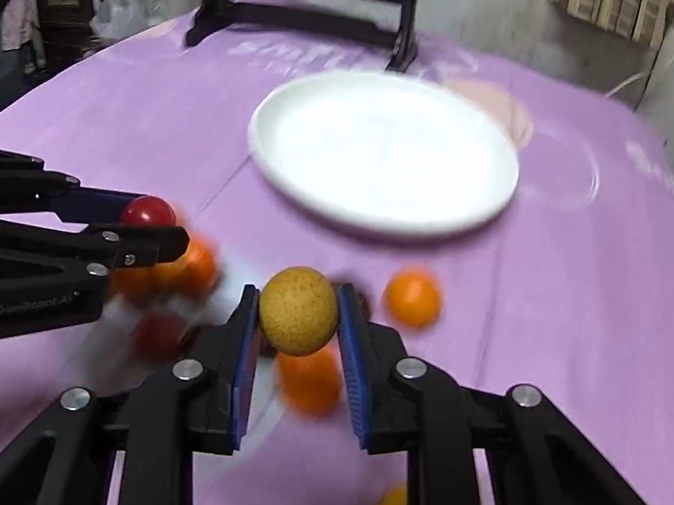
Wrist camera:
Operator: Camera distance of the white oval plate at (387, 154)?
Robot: approx. 36.8cm
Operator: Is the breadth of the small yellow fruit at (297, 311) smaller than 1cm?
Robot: no
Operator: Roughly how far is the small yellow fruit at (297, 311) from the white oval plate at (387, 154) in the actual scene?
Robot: approx. 28.6cm
